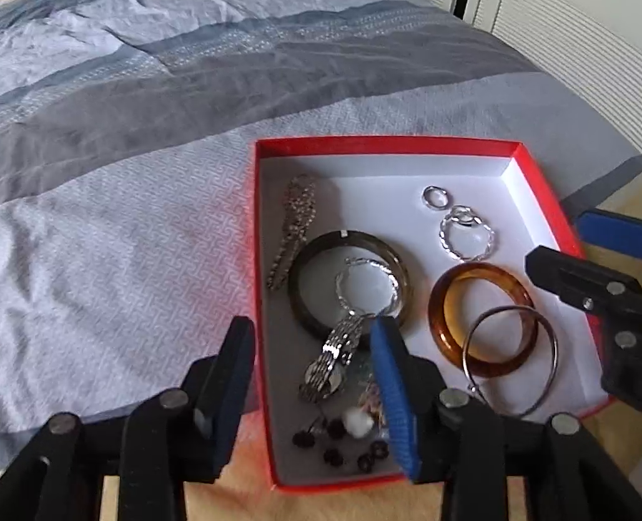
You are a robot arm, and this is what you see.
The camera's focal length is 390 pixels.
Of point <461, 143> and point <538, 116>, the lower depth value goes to point <461, 143>.
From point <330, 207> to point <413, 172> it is 7.3 cm.
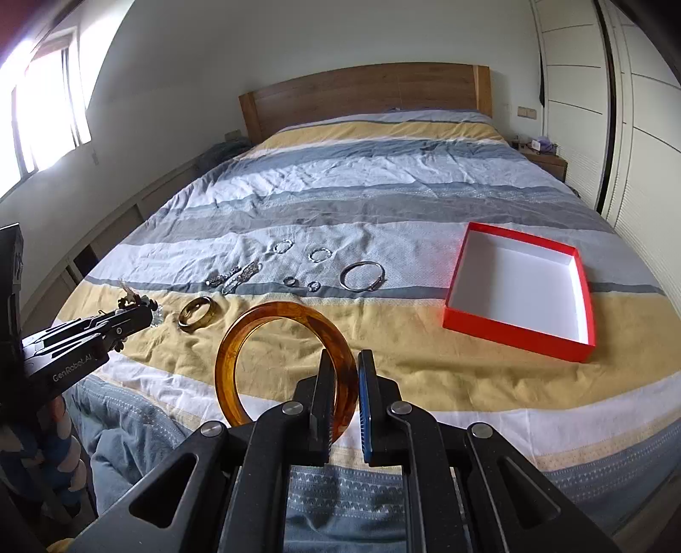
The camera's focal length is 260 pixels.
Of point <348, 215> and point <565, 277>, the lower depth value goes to point <565, 277>.
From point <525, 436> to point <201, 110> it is 267.0 cm.
